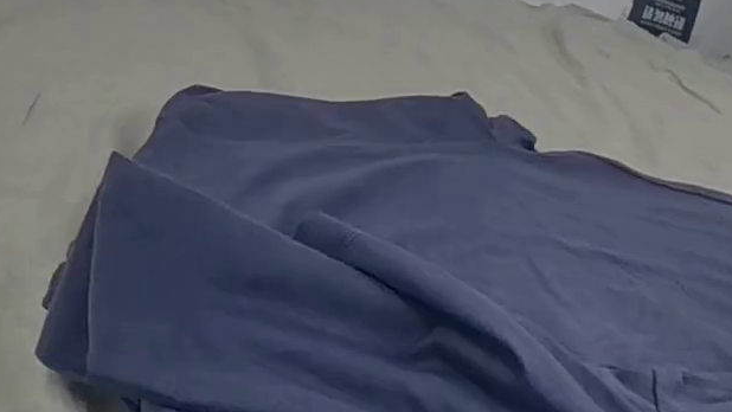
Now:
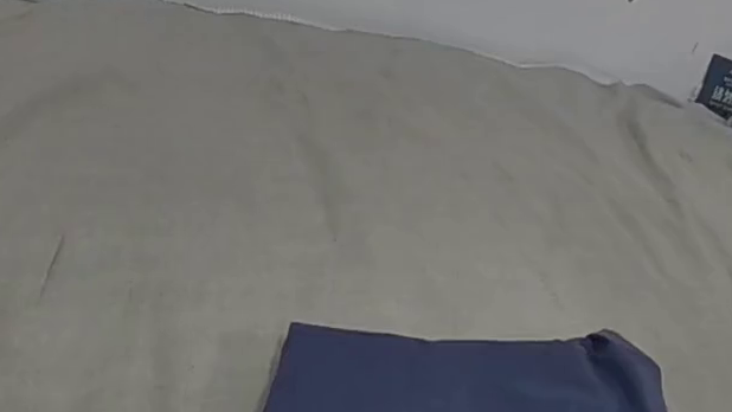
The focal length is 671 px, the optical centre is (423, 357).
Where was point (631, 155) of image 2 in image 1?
[550, 50]
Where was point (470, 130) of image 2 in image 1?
[396, 29]
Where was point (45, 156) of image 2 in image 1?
[21, 48]
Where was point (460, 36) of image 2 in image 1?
out of view
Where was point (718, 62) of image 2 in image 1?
out of view
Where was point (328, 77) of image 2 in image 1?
out of view
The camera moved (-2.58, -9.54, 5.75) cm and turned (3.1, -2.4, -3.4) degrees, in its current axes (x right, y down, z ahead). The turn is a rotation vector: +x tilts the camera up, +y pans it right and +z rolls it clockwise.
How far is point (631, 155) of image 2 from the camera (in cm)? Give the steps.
Match in image 1: (550, 50)
Lens distortion: too large to triangulate
Estimated depth ≈ 70.0 cm
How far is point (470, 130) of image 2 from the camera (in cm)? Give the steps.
Match in image 1: (396, 29)
Lens distortion: too large to triangulate
Estimated depth ≈ 61.5 cm
